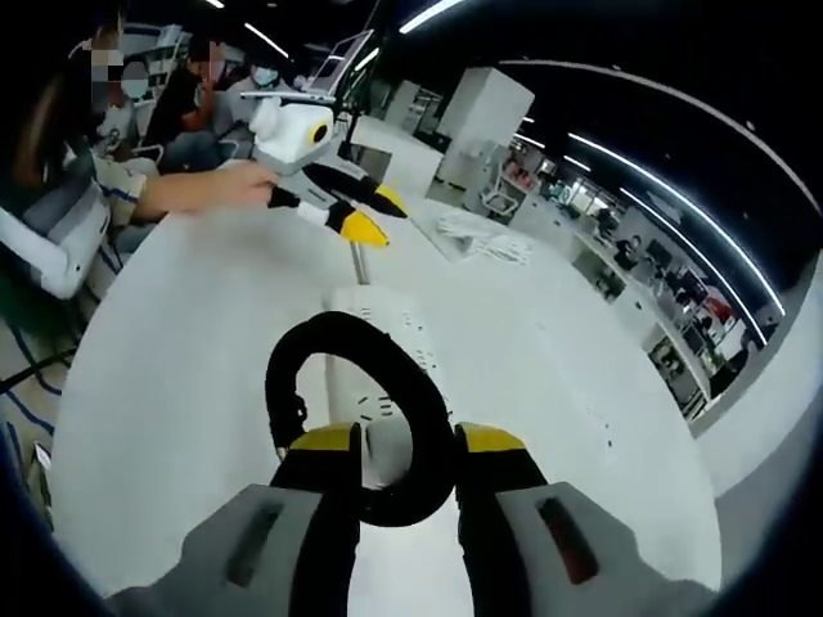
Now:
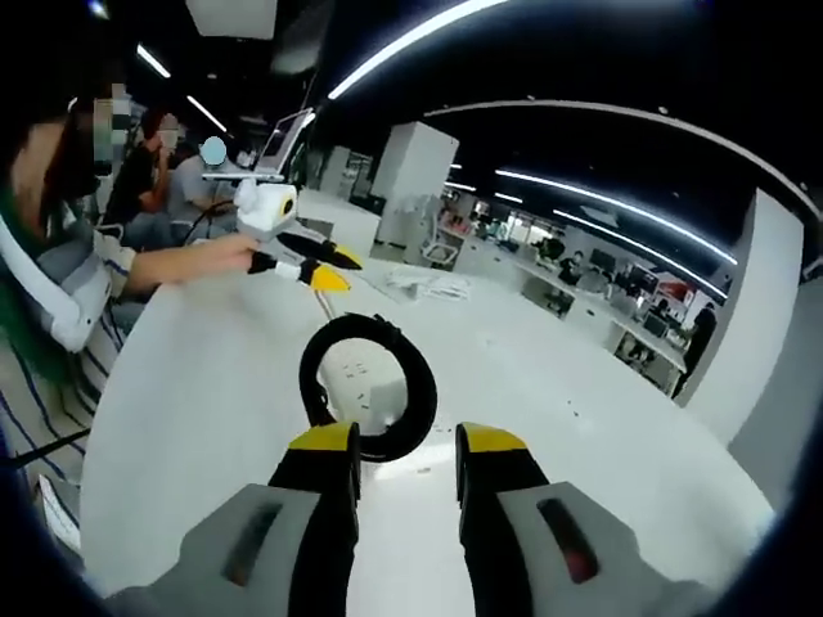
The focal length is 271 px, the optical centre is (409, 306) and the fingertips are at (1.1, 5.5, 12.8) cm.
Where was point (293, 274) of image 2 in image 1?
[320, 218]
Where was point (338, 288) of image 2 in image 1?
[373, 241]
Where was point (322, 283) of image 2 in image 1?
[353, 233]
